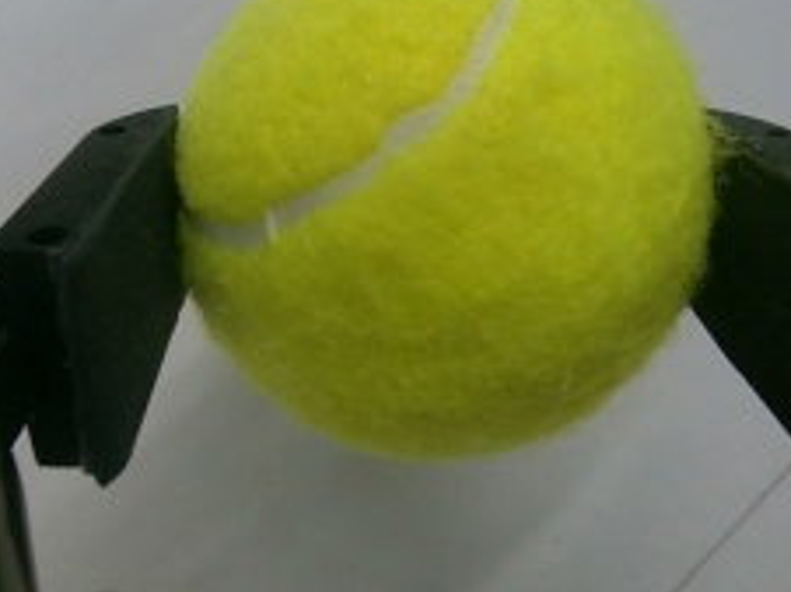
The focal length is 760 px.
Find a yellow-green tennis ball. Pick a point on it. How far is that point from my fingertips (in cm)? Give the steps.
Where the fingertips would meet: pixel (418, 194), depth: about 10.8 cm
Yellow-green tennis ball: pixel (442, 134), depth: about 6.4 cm
Forward = object depth - fingertip depth = 6.4 - 10.8 = -4.4 cm
Right of the fingertips: about 0.0 cm
Down from the fingertips: about -0.3 cm
Total distance = sqrt(forward^2 + right^2 + down^2) = sqrt((-4.4)^2 + 0.0^2 + (-0.3)^2) = 4.4 cm
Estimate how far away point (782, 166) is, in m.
0.085
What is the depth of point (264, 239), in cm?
7.3
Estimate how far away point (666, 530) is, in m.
0.147
